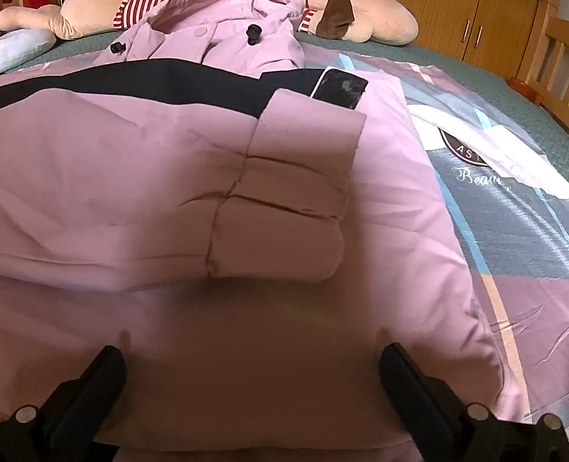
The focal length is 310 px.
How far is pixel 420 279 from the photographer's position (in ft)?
0.412

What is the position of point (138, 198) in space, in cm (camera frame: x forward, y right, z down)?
(10.6, -5.3, -1.3)

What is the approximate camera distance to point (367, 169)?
5.96 inches

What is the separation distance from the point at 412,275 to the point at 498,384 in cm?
6.5

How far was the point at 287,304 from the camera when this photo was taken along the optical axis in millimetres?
111

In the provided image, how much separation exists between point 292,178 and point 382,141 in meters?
0.076

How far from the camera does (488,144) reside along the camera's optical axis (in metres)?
0.337

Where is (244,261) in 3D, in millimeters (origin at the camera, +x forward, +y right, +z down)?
(101, -13, 10)

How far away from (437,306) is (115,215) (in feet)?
0.440

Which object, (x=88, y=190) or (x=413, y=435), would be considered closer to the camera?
(x=413, y=435)

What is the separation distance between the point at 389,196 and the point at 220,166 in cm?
8.0

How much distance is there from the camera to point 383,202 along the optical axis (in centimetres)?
14.2

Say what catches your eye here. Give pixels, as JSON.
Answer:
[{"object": "patterned cover", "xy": [561, 213]}]

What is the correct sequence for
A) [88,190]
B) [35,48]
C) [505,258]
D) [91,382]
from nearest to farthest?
[91,382] → [88,190] → [505,258] → [35,48]

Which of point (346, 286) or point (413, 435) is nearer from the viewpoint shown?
point (413, 435)

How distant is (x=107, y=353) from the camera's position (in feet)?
0.268

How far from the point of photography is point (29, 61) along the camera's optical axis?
1.754 feet

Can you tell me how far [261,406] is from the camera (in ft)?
0.294
